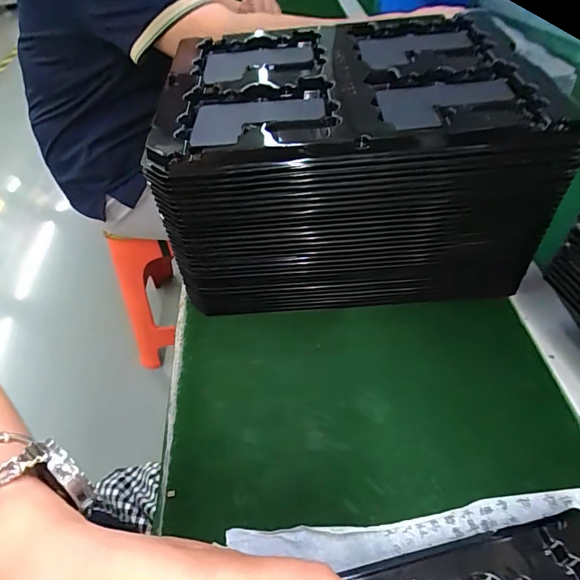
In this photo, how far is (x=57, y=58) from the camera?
2.362 ft

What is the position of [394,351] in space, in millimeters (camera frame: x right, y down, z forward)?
(86, 50, 360)

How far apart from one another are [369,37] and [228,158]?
223mm

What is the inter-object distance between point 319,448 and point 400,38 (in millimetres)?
360

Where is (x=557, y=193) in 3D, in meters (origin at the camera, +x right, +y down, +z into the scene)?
(0.190, -0.068, 0.314)

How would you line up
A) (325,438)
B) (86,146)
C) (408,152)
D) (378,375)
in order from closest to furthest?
(408,152)
(325,438)
(378,375)
(86,146)

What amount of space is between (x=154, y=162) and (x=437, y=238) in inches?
8.68

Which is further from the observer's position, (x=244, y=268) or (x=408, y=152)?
(x=244, y=268)

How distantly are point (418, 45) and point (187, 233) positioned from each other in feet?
0.873

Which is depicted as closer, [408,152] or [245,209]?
[408,152]

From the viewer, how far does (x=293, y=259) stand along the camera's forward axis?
359 mm

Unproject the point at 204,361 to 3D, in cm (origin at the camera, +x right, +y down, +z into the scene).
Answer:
(-7.2, 6.0, 36.6)

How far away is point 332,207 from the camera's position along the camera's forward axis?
0.322 meters

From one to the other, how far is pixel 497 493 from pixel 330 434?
0.372 feet

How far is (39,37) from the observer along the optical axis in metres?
0.710

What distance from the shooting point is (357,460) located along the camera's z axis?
11.86 inches

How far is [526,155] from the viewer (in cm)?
29.5

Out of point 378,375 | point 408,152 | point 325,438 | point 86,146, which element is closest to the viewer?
point 408,152

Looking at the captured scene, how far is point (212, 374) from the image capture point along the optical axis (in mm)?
357

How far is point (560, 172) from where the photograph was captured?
302mm

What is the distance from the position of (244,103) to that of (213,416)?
0.795ft

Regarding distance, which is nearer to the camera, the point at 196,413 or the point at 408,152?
the point at 408,152

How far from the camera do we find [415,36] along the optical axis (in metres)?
0.399
